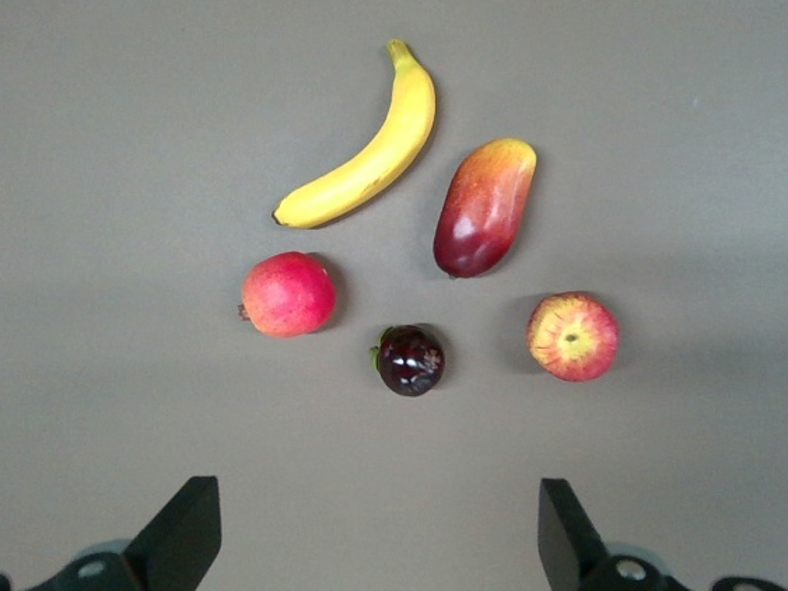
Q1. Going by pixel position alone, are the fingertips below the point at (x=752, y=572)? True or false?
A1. False.

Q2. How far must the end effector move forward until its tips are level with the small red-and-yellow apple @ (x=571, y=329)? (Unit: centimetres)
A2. 25.5 centimetres.

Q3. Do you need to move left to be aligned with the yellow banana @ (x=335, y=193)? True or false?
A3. True.

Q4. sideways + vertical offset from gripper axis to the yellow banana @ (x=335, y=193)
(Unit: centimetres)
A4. Left by 5.7 centimetres / up by 12.7 centimetres.

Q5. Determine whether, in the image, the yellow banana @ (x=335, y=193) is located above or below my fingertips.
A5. Above.

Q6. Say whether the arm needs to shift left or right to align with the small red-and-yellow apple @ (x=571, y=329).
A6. Right.

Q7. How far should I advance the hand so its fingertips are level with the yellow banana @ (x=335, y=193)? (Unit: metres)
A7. 0.313 metres.

